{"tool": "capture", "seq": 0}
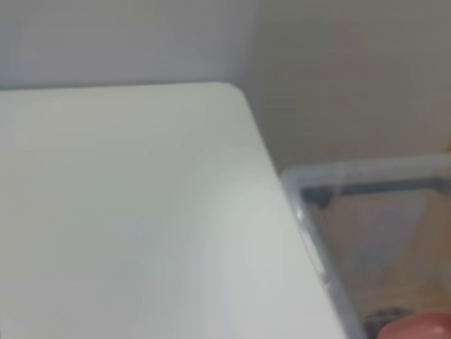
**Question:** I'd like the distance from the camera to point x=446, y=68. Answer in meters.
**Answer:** 0.813

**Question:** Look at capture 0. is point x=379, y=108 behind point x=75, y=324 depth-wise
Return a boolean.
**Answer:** true

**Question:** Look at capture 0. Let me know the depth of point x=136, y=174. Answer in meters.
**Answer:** 0.621

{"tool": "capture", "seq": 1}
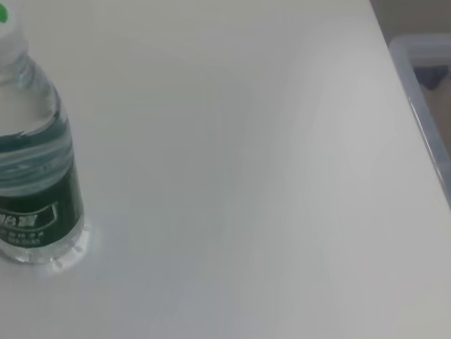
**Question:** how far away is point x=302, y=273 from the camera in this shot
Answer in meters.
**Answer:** 0.423

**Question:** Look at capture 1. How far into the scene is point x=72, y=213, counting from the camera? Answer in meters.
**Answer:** 0.393

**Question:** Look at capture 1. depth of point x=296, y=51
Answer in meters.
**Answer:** 0.564

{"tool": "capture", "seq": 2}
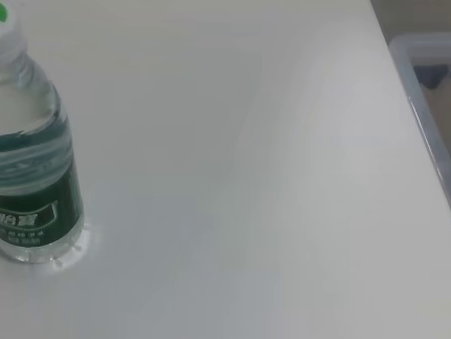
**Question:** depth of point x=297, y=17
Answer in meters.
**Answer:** 0.593

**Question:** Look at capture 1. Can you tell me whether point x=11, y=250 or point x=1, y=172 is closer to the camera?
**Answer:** point x=1, y=172

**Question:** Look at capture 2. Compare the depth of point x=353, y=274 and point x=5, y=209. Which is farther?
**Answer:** point x=353, y=274

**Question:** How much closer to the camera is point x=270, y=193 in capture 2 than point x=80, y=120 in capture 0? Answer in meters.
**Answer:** 0.207

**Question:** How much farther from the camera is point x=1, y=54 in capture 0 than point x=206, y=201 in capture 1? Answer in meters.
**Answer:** 0.191

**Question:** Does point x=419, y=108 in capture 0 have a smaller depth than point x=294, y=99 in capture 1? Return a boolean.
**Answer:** false

